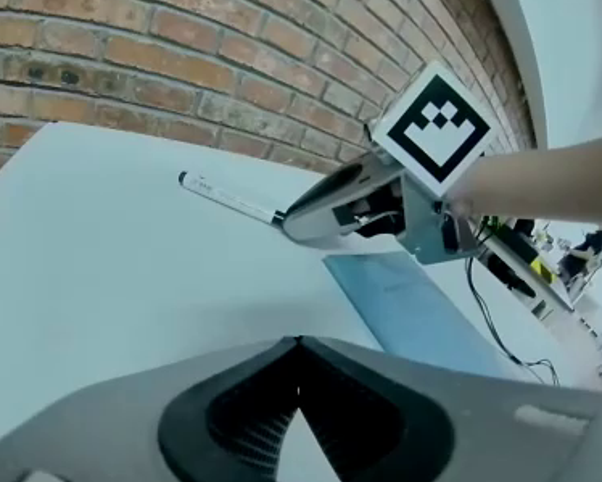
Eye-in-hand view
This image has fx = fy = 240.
Q1. From where the camera sits, does the surface at (243, 41) lie nearer than the surface at (256, 355)?
A1. No

Q2. How far is the surface at (422, 10) from me, looking through this camera, in m?
A2. 0.414

Q3. The surface at (485, 326) closer than 0.5 m to the lens?
A3. Yes

Q4. Which one is farther, camera-wise: the surface at (213, 39) or the surface at (474, 74)?
A4. surface at (474, 74)

Q5. Please report the distance between the lens and the surface at (395, 265). Use m.
A5. 0.287

